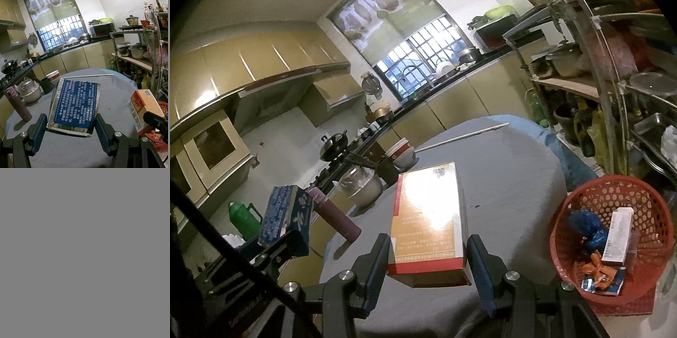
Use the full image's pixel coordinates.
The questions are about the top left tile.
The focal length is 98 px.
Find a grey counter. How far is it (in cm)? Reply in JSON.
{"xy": [69, 154], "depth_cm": 27.9}
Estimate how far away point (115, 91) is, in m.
0.47
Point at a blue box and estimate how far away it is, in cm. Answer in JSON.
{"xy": [75, 104], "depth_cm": 10.9}
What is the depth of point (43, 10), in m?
1.64
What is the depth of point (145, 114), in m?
0.12
